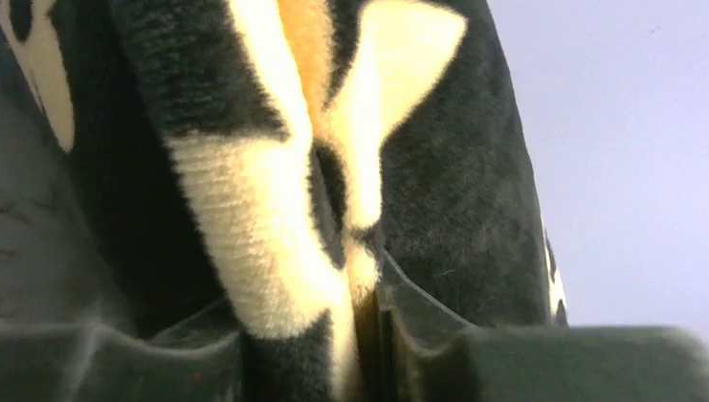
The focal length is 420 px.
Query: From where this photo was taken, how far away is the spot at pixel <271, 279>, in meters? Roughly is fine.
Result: 0.08 meters.
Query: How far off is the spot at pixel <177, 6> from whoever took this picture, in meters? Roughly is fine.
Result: 0.08 meters.
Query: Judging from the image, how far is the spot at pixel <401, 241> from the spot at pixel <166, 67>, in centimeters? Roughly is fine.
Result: 9 centimeters.
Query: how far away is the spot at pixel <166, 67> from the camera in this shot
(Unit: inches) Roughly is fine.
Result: 3 inches.
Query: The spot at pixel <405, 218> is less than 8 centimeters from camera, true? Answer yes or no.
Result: No.
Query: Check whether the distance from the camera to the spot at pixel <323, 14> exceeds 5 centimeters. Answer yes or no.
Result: Yes.
